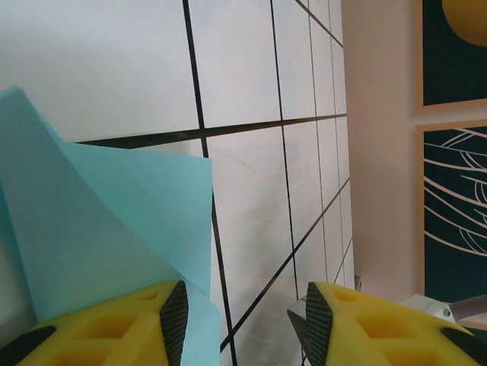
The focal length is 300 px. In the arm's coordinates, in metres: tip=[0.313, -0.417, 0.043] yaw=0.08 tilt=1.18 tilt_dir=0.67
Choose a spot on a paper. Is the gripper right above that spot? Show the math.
Paper: pixel (110, 223)
Going straight down, the gripper lands at: (163, 282)
Offset right in the image ≈ -0.025 m
Offset up in the image ≈ 0.023 m
Image right, in the arm's axes = (cos(yaw), sin(yaw)) = (cos(0.08), sin(0.08)) = (0.997, 0.080)
Image up, in the arm's axes = (-sin(yaw), cos(yaw)) = (-0.080, 0.997)
Move = offset right × image right + offset up × image up = -0.025 × (0.997, 0.080) + 0.023 × (-0.080, 0.997) = (-0.027, 0.021) m
Target = tip + move = (0.313, -0.417) + (-0.027, 0.021) = (0.286, -0.396) m
Distance to move = √((-0.027)² + 0.021²) = 0.034 m
Lined up (within 0.02 m)? 0.034 ≥ 0.02, so no
